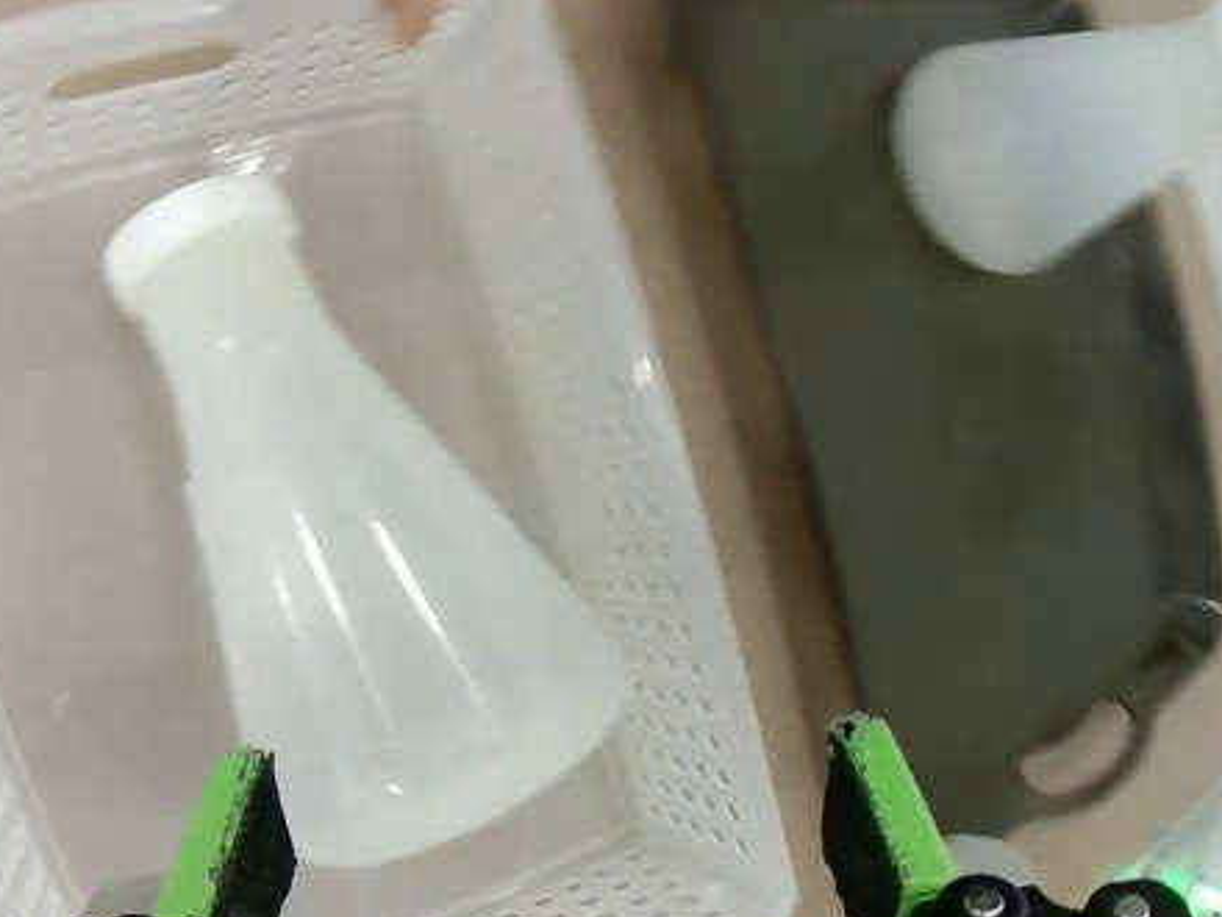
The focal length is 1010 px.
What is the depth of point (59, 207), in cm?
27.3
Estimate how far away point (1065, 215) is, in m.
0.352
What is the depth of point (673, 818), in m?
0.324
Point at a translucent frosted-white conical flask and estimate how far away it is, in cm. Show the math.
Pixel: (362, 629)
Opposite edges: (192, 184), (490, 820)
Size in pixels = √((490 - 192)² + (820 - 184)²) = 702 px
Real size ≈ 17.3 cm
Depth = focal length · real size / size in pixels = 1010 · 17.3 / 702 = 24.9 cm
